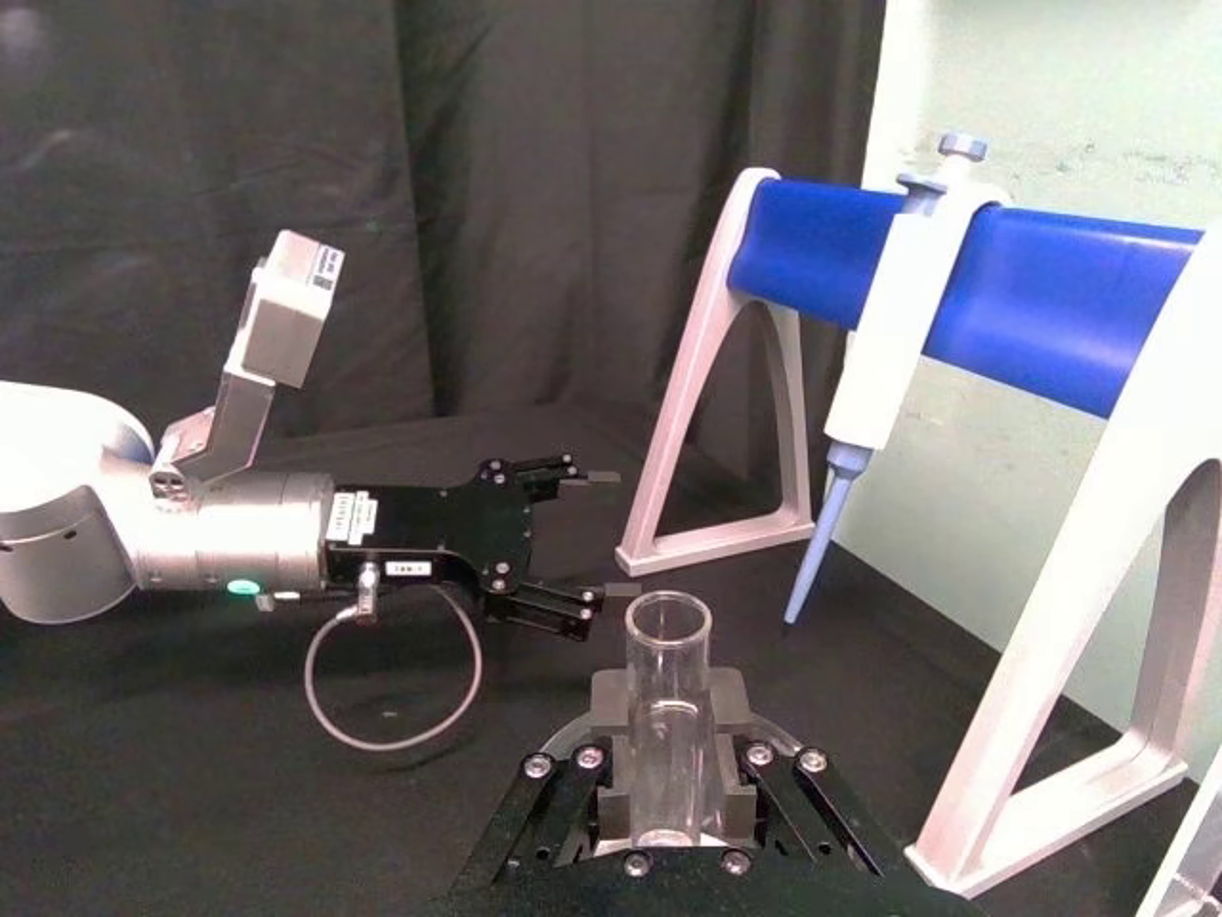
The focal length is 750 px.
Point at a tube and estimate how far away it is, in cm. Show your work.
Pixel: (669, 625)
Opposite edges: (628, 720), (710, 718)
Apparent size = √((710 − 628)² + (720 − 718)²) = 82 px
Real size ≈ 1.6 cm
Distance = focal length × real size / apparent size = 750 × 1.6 / 82 = 14.6 cm
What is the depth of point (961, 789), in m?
0.310
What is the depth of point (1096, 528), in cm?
26.5
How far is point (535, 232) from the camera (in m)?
0.783
